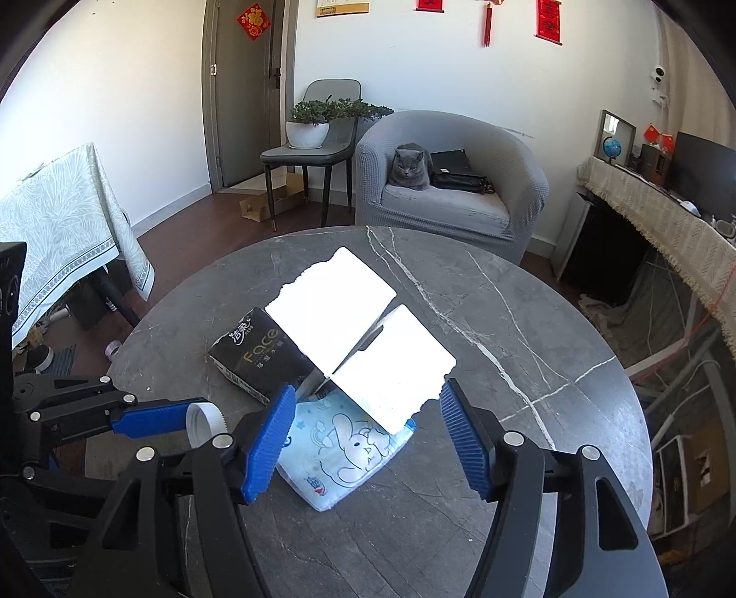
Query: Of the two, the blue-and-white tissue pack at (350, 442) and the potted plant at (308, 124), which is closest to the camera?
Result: blue-and-white tissue pack
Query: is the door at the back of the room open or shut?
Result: it looks mostly shut.
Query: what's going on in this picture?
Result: a gripper with blue pads is over a round dark marbled table holding a few packs and some white card, in a room with chairs, a plant and a cat.
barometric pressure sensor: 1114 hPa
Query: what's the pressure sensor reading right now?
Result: it's reading 1114 hPa.
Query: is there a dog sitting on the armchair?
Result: no, there's no dog there.
